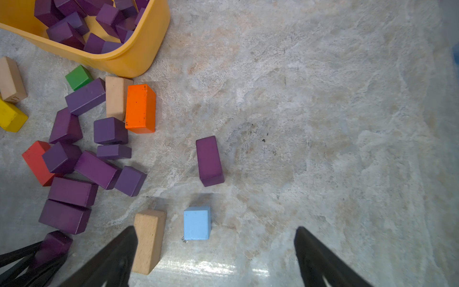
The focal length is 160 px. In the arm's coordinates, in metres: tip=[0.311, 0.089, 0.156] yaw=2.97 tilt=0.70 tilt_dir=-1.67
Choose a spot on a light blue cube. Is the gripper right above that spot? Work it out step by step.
Light blue cube: at (197, 223)
Spot straight below the gripper: (226, 205)
Error right in the image: about -0.036 m
Error up in the image: about -0.018 m
Image right, in the arm's axes = (cos(yaw), sin(yaw)) = (cos(2.97), sin(2.97)) = (-0.985, 0.171)
Image up, in the arm's axes = (-sin(yaw), cos(yaw)) = (-0.171, -0.985)
Move = error right * image right + error up * image up = -0.036 * (-0.985, 0.171) + (-0.018) * (-0.171, -0.985) = (0.039, 0.012) m
New position = tip + move = (0.311, 0.089) + (0.039, 0.012) = (0.350, 0.101) m
Length of the move = sqrt(0.039^2 + 0.012^2) = 0.041 m
Lined up (within 0.02 m)? 0.041 >= 0.02, so no
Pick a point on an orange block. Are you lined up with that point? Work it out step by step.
Orange block: at (141, 109)
Spot straight below the gripper: (226, 205)
Error right in the image: about -0.123 m
Error up in the image: about 0.126 m
Image right, in the arm's axes = (cos(yaw), sin(yaw)) = (cos(2.97), sin(2.97)) = (-0.985, 0.171)
Image up, in the arm's axes = (-sin(yaw), cos(yaw)) = (-0.171, -0.985)
Move = error right * image right + error up * image up = -0.123 * (-0.985, 0.171) + 0.126 * (-0.171, -0.985) = (0.100, -0.145) m
New position = tip + move = (0.311, 0.089) + (0.100, -0.145) = (0.411, -0.056) m
Length of the move = sqrt(0.100^2 + (-0.145)^2) = 0.176 m
Lined up (within 0.02 m)? 0.176 >= 0.02, so no
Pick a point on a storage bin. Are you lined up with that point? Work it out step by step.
Storage bin: at (139, 57)
Spot straight below the gripper: (226, 205)
Error right in the image: about -0.127 m
Error up in the image: about 0.195 m
Image right, in the arm's axes = (cos(yaw), sin(yaw)) = (cos(2.97), sin(2.97)) = (-0.985, 0.171)
Image up, in the arm's axes = (-sin(yaw), cos(yaw)) = (-0.171, -0.985)
Move = error right * image right + error up * image up = -0.127 * (-0.985, 0.171) + 0.195 * (-0.171, -0.985) = (0.092, -0.214) m
New position = tip + move = (0.311, 0.089) + (0.092, -0.214) = (0.403, -0.125) m
Length of the move = sqrt(0.092^2 + (-0.214)^2) = 0.233 m
Lined up (within 0.02 m)? 0.233 >= 0.02, so no
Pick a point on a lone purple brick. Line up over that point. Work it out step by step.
Lone purple brick: at (210, 160)
Spot straight below the gripper: (226, 205)
Error right in the image: about -0.023 m
Error up in the image: about 0.058 m
Image right, in the arm's axes = (cos(yaw), sin(yaw)) = (cos(2.97), sin(2.97)) = (-0.985, 0.171)
Image up, in the arm's axes = (-sin(yaw), cos(yaw)) = (-0.171, -0.985)
Move = error right * image right + error up * image up = -0.023 * (-0.985, 0.171) + 0.058 * (-0.171, -0.985) = (0.013, -0.061) m
New position = tip + move = (0.311, 0.089) + (0.013, -0.061) = (0.324, 0.028) m
Length of the move = sqrt(0.013^2 + (-0.061)^2) = 0.062 m
Already lined up (within 0.02 m)? 0.062 >= 0.02, so no
